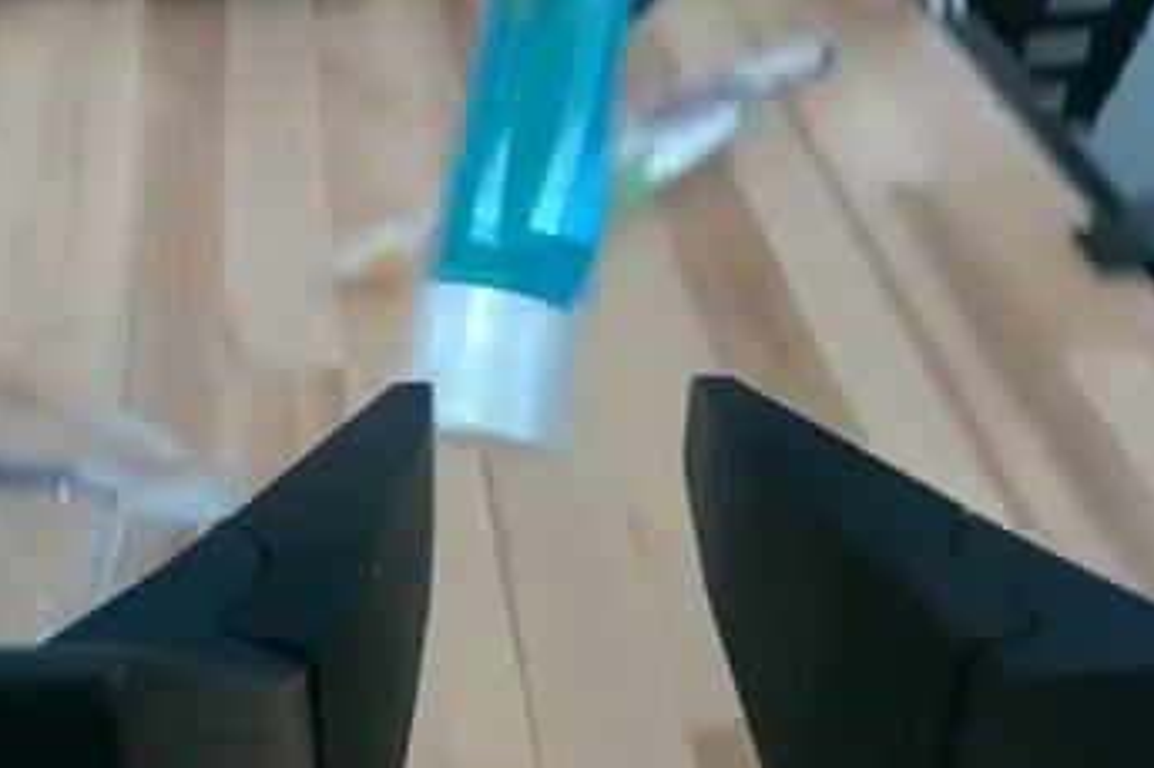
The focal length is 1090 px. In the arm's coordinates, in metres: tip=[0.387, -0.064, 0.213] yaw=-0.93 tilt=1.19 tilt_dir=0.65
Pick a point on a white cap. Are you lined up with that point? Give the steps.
White cap: at (494, 363)
Going straight down, the gripper lands: below the picture
Gap right in the picture ≈ -0.008 m
Gap up in the picture ≈ 0.034 m
Picture right, in the arm's axes = (cos(yaw), sin(yaw)) = (cos(-0.93), sin(-0.93)) = (0.598, -0.802)
Picture up, in the arm's axes = (-sin(yaw), cos(yaw)) = (0.802, 0.598)
Move = gap right × picture right + gap up × picture up = -0.008 × (0.598, -0.802) + 0.034 × (0.802, 0.598) = (0.022, 0.027) m
Target = tip + move = (0.387, -0.064) + (0.022, 0.027) = (0.409, -0.037) m
Distance to move = √(0.022² + 0.027²) = 0.035 m
Lined up (within 0.02 m)? 0.035 ≥ 0.02, so no
